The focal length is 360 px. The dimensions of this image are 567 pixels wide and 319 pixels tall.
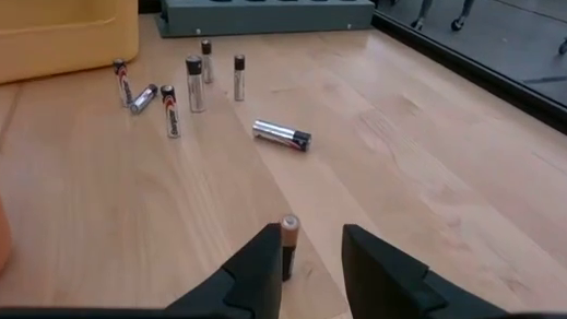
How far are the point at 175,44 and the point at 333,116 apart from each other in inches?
9.96

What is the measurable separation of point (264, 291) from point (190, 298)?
14mm

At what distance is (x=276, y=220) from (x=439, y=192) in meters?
0.126

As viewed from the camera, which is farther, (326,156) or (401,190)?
(326,156)

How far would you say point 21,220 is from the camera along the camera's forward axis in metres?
0.212

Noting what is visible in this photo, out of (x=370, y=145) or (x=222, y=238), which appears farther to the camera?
(x=370, y=145)

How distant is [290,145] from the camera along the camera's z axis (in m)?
0.298

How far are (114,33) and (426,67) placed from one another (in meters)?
0.378

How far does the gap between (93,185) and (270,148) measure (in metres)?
0.134

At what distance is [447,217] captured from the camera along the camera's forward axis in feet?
0.795

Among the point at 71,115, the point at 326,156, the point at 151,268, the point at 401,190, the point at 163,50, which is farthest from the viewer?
the point at 163,50

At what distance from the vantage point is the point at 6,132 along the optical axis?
0.283 m

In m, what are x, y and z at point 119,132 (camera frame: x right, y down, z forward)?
(-0.137, -0.022, 0.296)

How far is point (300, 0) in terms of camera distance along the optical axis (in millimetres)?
544

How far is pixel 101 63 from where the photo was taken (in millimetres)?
384

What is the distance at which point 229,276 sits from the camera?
69 millimetres

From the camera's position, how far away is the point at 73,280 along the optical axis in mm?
183

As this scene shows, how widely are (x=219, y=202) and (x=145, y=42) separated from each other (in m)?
0.326

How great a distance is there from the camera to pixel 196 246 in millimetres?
207

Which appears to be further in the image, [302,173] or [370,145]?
[370,145]

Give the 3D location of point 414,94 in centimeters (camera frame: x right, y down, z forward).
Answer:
(14.6, -7.2, 40.0)

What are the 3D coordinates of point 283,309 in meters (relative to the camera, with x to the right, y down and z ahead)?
(0.000, 0.077, 0.178)

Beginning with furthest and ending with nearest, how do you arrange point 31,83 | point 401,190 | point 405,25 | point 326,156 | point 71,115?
point 405,25 > point 31,83 > point 71,115 > point 326,156 > point 401,190
